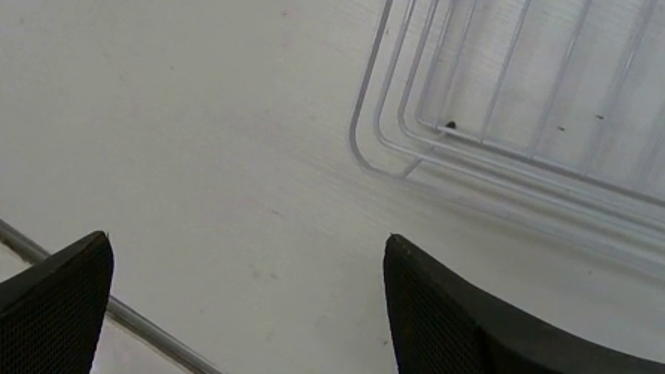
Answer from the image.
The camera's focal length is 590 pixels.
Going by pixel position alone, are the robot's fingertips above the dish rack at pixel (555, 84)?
No.

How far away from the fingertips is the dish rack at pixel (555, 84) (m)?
It's 0.286 metres.

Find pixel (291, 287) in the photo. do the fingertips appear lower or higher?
The fingertips are higher in the photo.

